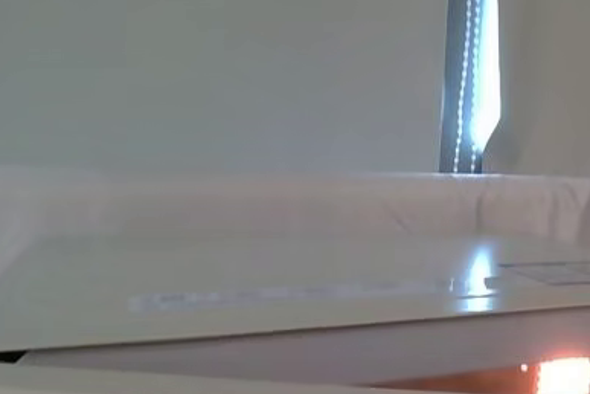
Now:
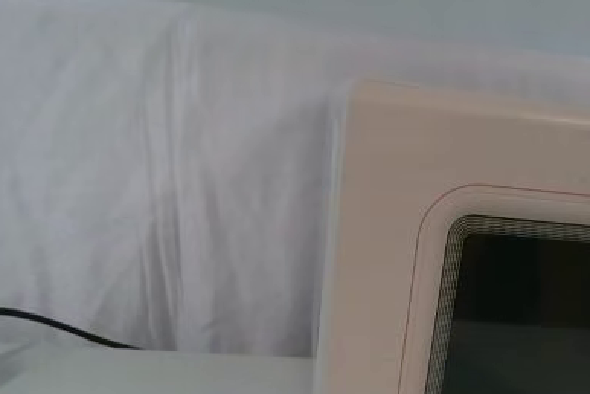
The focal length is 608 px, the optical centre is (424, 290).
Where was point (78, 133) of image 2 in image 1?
out of view
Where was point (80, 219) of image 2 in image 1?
out of view
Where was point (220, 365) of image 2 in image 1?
out of view
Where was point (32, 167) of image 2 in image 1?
out of view
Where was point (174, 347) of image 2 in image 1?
out of view
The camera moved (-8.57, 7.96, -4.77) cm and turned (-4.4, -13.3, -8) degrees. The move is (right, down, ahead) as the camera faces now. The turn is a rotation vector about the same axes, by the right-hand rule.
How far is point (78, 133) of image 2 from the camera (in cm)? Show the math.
Same point in image 1: out of view, so can't triangulate
Estimated depth ≈ 54.3 cm
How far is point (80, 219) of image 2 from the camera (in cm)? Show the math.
Same point in image 1: out of view, so can't triangulate
Estimated depth ≈ 56.6 cm
